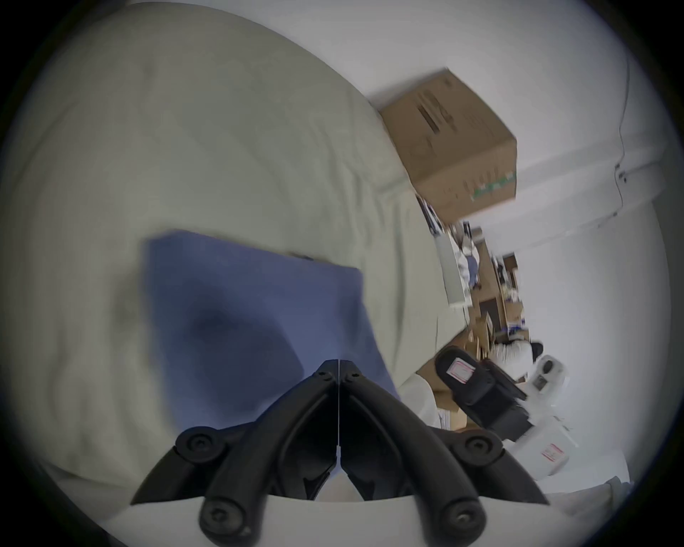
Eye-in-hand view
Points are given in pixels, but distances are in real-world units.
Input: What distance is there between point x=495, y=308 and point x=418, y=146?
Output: 78.0 inches
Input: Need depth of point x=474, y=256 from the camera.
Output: 41.0 inches
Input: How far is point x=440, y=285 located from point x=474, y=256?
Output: 25.1 inches
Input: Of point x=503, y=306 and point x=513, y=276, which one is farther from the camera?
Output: point x=513, y=276
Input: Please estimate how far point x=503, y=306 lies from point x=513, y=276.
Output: 31.5 inches
